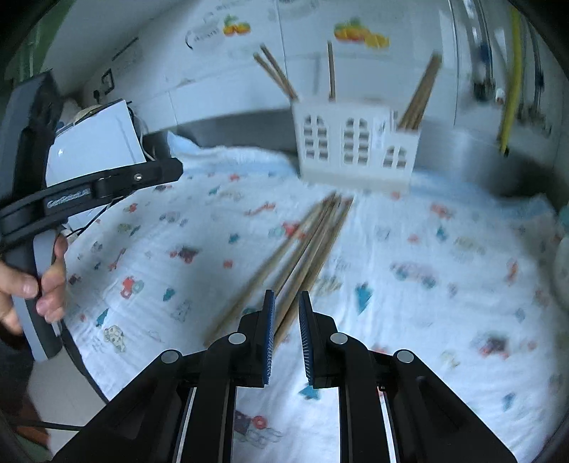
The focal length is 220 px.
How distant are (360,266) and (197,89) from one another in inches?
20.47

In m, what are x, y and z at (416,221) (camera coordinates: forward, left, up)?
(0.264, -0.185, 0.028)

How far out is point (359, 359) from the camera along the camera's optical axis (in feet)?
0.218

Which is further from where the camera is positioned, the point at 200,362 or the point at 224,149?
the point at 224,149

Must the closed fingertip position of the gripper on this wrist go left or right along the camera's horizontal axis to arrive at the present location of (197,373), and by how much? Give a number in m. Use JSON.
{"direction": "left", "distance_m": 0.032}

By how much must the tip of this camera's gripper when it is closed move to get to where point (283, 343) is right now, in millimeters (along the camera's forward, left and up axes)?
(45, 1, -51)

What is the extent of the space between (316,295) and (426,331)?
0.377ft

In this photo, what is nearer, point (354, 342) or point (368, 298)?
point (354, 342)

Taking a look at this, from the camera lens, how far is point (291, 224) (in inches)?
11.26

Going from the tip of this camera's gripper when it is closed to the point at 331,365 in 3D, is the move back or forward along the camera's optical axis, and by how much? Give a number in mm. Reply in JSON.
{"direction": "back", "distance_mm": 58}

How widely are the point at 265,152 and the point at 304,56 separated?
0.220m

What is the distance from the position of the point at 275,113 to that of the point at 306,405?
18.03 inches

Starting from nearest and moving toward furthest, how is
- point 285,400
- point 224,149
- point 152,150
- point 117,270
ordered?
point 285,400, point 117,270, point 224,149, point 152,150

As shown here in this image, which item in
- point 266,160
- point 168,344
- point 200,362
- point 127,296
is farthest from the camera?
point 266,160

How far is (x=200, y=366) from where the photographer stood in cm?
6.7

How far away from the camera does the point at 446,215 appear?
0.266 metres

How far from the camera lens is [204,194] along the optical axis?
15.00 inches

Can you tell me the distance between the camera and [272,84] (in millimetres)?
358

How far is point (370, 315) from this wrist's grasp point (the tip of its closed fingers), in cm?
9.9

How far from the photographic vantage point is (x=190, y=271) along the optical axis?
0.247m

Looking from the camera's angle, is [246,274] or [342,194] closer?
[246,274]

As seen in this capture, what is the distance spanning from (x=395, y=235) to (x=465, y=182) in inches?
10.05

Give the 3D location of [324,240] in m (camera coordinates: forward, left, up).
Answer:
(0.257, -0.049, 0.002)

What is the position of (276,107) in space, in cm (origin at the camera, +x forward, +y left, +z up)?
(39.1, 1.4, 27.9)

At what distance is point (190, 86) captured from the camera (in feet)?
1.313

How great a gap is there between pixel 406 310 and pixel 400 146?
0.224 metres

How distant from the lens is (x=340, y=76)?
306 mm
